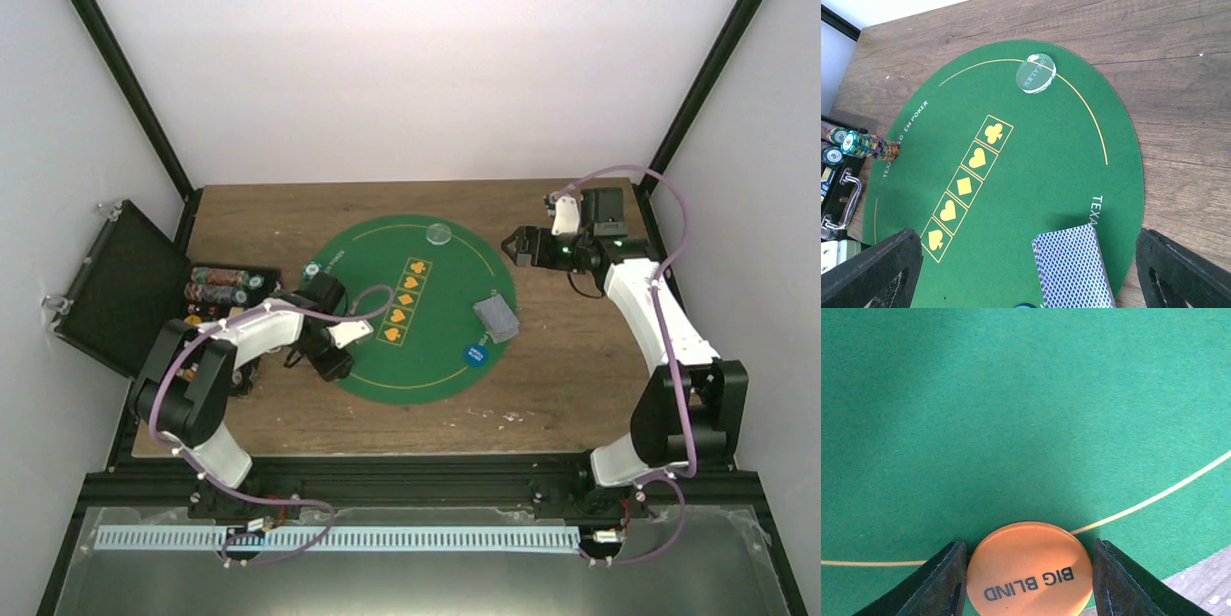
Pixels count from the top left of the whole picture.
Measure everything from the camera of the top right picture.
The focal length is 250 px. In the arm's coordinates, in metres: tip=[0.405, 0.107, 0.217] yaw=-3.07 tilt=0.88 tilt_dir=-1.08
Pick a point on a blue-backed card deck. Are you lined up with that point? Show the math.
Blue-backed card deck: at (1074, 266)
Spot straight below the gripper: (1110, 243)
Error right in the picture ≈ -0.033 m
Error up in the picture ≈ -0.022 m
Picture right, in the arm's axes = (cos(yaw), sin(yaw)) = (cos(-3.07), sin(-3.07)) = (-0.997, -0.072)
Picture up, in the arm's axes = (-sin(yaw), cos(yaw)) = (0.072, -0.997)
Move = error right · picture right + error up · picture up = -0.033 · (-0.997, -0.072) + (-0.022) · (0.072, -0.997) = (0.031, 0.024) m
Goal = tip + move = (0.405, 0.107) + (0.031, 0.024) = (0.436, 0.131) m
Length of the move = √(0.031² + 0.024²) = 0.039 m
Lined up (within 0.02 m)? 0.039 ≥ 0.02, so no
